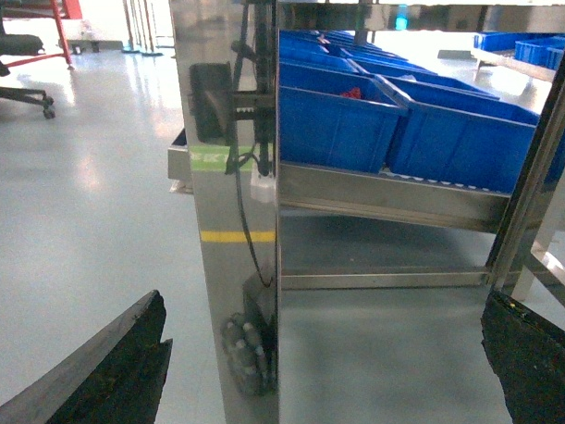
### Which is closer to where the photo was taken from, the spot at pixel column 343, row 132 or the spot at pixel column 132, row 325?
The spot at pixel column 132, row 325

### Which is closer to where the photo was taken from, the spot at pixel column 412, row 170 or the spot at pixel column 349, row 396?
The spot at pixel column 349, row 396

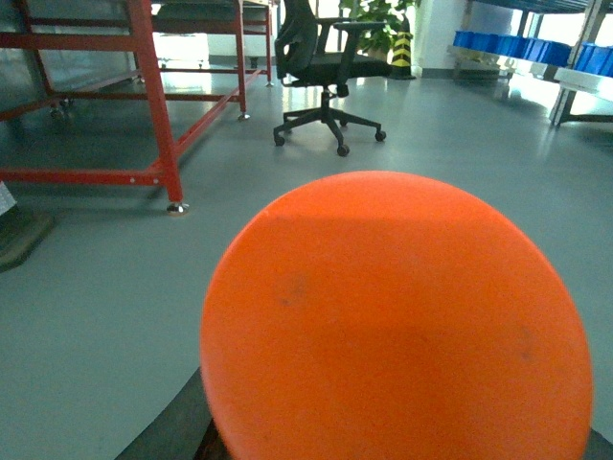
### Which is closer to where the photo was taken from, the spot at pixel column 480, row 229 or the spot at pixel column 279, row 149?
The spot at pixel column 480, row 229

### Which is closer to where the photo was taken from, the spot at pixel column 390, row 199 or the spot at pixel column 188, row 208?
The spot at pixel column 390, row 199

